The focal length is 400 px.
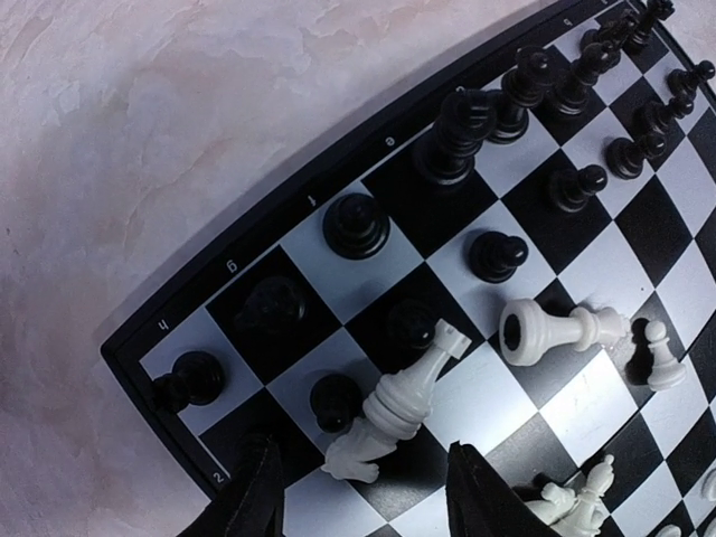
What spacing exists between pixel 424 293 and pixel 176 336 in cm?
8.1

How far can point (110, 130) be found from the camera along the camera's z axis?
0.459ft

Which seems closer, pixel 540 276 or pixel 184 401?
pixel 184 401

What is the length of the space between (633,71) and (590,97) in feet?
0.11

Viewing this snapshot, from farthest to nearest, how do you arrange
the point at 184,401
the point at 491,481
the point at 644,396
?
the point at 644,396 → the point at 184,401 → the point at 491,481

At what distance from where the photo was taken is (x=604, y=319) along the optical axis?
106 millimetres

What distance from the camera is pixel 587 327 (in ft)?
0.34

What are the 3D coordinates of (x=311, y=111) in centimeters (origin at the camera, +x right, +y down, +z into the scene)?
(-1.8, -5.9, 13.9)

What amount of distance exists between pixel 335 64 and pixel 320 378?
0.12 meters

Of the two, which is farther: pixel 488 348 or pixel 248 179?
pixel 248 179

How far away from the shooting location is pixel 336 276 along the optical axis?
11.9cm

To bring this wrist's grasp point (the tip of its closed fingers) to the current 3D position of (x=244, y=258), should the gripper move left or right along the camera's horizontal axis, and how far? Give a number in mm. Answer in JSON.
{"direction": "left", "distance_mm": 37}

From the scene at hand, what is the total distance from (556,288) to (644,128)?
0.254 ft

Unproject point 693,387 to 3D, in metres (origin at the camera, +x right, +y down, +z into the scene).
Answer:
(0.135, 0.048, 0.115)

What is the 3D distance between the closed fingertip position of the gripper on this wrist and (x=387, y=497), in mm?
34

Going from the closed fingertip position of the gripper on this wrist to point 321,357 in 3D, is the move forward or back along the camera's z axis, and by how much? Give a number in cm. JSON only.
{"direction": "forward", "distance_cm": 2.4}

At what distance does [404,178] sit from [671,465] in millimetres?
160

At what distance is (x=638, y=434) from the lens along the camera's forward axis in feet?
0.38

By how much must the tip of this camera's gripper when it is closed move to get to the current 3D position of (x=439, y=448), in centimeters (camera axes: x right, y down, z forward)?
(2.4, 0.6, 2.2)

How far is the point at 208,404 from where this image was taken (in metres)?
0.12

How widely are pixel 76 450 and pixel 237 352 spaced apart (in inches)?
4.18

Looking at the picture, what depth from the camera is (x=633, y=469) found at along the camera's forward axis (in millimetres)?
114

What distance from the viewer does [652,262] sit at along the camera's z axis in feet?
0.39

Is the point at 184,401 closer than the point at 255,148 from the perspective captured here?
Yes

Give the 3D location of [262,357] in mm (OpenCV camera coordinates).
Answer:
(-30, 27, 118)

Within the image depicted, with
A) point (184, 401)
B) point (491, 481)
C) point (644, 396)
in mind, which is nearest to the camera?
point (491, 481)

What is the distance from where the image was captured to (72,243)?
138 mm
